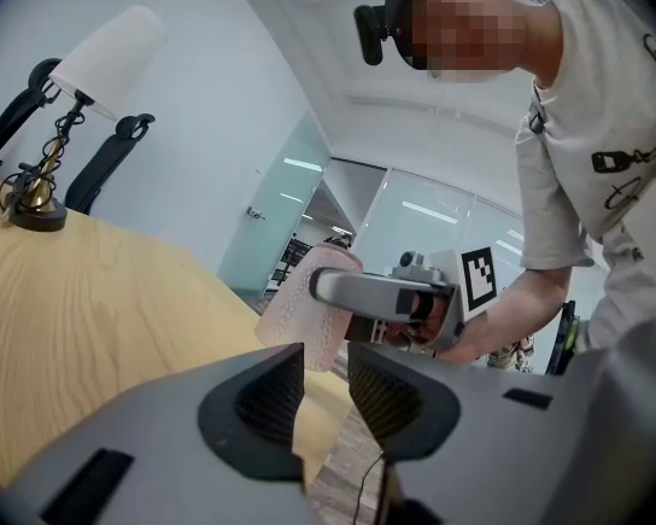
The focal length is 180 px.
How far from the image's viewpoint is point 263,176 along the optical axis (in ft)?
5.583

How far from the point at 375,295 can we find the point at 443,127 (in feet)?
9.712

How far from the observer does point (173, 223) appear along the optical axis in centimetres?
114.5

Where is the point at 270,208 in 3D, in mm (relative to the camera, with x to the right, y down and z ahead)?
(-648, -616, 1953)

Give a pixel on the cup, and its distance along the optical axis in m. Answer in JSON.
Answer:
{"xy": [297, 318], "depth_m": 0.133}

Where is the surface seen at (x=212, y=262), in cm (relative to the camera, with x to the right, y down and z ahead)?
(-112.7, 0.7, 159.9)

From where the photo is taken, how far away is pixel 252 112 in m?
1.269

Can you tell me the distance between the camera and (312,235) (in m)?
3.984

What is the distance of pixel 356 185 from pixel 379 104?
1.398 m

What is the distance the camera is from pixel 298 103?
160.1 cm

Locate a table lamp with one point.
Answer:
(63, 129)

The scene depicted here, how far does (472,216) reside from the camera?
170.9 cm

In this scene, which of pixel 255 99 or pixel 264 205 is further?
pixel 264 205

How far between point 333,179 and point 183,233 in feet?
7.971

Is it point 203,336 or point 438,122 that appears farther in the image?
point 438,122

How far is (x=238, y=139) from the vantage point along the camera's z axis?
1294 millimetres

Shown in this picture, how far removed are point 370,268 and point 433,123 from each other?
2.184 meters

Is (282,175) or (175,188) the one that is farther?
(282,175)

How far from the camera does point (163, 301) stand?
20.5 centimetres
